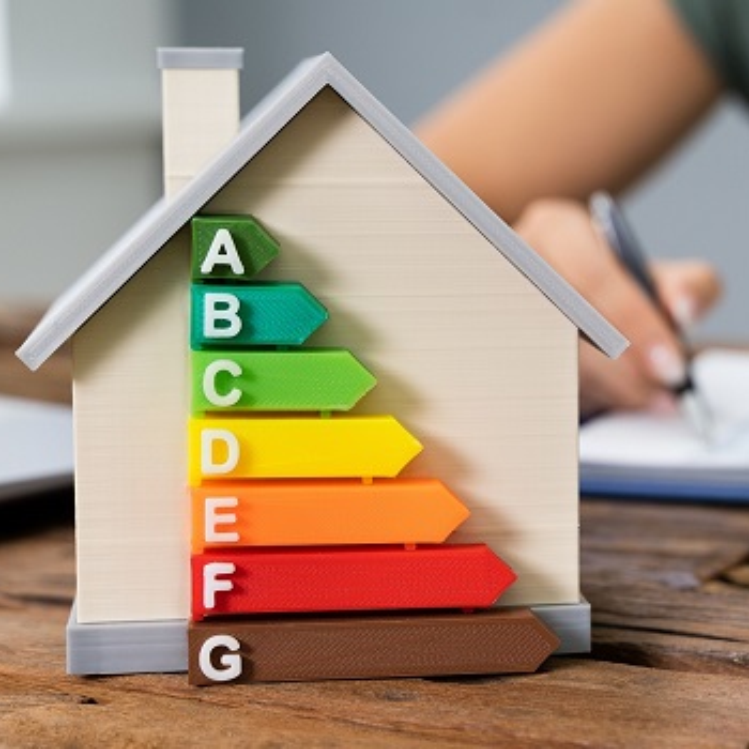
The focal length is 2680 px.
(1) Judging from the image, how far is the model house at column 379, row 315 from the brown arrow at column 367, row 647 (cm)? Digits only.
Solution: 7.3
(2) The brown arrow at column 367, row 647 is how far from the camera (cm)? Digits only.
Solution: 58.8
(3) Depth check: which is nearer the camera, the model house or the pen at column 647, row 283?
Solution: model house
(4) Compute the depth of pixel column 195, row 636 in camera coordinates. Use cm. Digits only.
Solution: 58.4
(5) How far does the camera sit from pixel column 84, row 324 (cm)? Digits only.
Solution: 58.1
